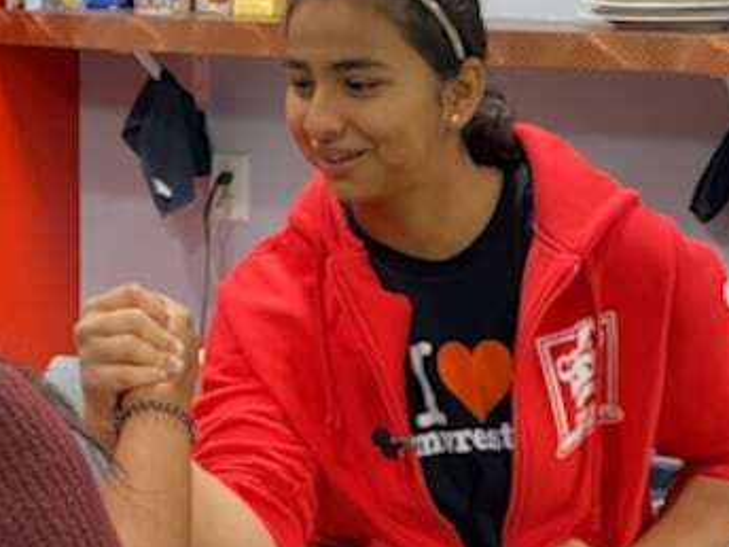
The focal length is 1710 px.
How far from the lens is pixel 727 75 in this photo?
2.49 meters

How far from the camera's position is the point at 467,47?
5.54ft

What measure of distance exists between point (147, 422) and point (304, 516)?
43cm

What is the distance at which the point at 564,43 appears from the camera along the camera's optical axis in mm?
2551

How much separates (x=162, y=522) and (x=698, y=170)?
5.98 ft

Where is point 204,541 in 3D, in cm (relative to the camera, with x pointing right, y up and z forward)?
(-13, -23, 143)

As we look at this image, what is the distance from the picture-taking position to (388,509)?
163 centimetres

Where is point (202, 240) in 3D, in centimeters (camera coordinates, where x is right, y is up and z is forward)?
(-30, 6, 313)

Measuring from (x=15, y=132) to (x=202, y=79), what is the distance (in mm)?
347

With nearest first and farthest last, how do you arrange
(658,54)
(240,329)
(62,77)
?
1. (240,329)
2. (658,54)
3. (62,77)

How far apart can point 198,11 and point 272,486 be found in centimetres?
149

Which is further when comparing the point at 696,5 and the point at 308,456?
the point at 696,5

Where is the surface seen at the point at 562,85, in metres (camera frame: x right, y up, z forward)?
(0.33, 0.31, 2.85)

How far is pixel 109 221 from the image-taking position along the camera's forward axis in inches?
126

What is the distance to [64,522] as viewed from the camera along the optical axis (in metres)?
0.91

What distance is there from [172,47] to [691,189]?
0.88 m

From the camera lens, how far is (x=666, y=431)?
1.71m

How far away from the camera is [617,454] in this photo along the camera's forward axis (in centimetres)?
167

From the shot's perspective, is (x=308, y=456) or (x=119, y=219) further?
(x=119, y=219)

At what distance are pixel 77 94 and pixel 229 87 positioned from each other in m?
0.31

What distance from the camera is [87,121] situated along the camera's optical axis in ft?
10.4

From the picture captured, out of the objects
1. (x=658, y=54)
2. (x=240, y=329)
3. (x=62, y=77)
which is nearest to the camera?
(x=240, y=329)

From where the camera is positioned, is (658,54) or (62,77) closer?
(658,54)
